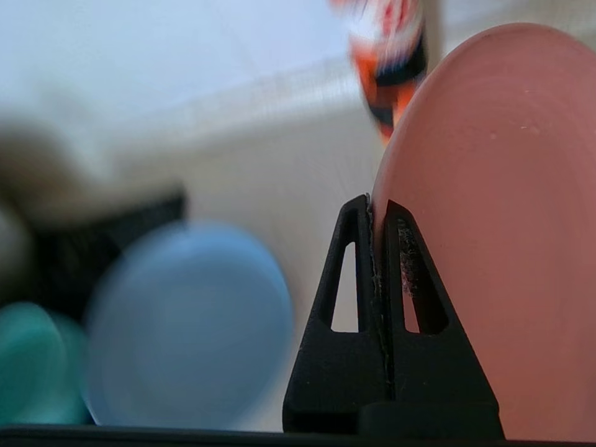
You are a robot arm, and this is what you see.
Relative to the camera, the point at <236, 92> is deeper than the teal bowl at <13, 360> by three inches.
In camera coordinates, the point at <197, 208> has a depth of nineteen inches.
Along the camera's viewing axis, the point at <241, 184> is eighteen inches out.
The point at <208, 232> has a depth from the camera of seventeen inches.
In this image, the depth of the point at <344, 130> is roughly seventeen inches.
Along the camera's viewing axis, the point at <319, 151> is seventeen inches out.
